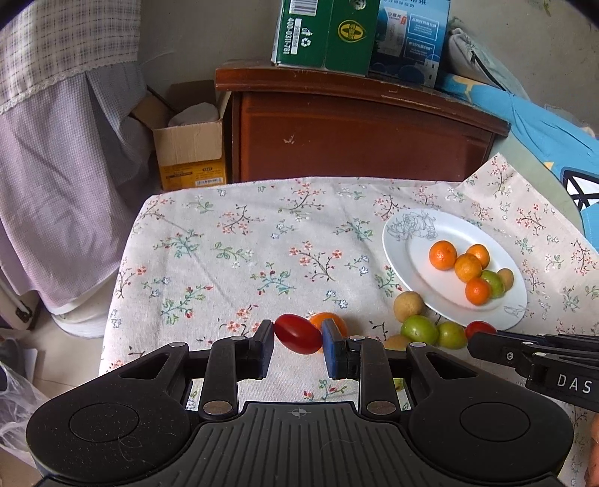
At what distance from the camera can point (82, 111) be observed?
10.79 inches

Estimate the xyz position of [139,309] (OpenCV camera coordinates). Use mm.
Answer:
(-143, 45, 216)

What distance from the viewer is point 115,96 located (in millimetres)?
318

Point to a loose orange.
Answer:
(338,322)

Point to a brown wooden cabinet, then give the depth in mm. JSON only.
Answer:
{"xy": [356, 138], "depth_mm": 364}

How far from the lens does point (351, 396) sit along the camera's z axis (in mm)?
186

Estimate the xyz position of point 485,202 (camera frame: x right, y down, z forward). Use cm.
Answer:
(34.2, -10.4, 42.9)

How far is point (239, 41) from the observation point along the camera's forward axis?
53.9cm

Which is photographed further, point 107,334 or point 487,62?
point 487,62

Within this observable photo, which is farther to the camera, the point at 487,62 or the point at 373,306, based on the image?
the point at 487,62

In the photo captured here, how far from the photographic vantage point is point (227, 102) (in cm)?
42.8

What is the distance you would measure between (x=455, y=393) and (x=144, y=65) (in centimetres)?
82.3

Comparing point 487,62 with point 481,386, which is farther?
point 487,62

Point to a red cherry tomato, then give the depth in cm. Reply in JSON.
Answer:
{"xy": [298, 334], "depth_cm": 13.5}

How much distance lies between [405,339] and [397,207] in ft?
0.739

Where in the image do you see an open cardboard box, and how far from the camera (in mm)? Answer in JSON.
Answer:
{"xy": [191, 146], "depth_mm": 435}

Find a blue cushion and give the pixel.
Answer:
(542, 127)

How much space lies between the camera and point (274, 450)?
0.047m

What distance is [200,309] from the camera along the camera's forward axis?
0.755ft

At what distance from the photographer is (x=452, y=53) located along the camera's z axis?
0.424 meters

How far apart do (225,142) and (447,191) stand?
403 mm

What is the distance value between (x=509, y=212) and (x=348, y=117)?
325 mm
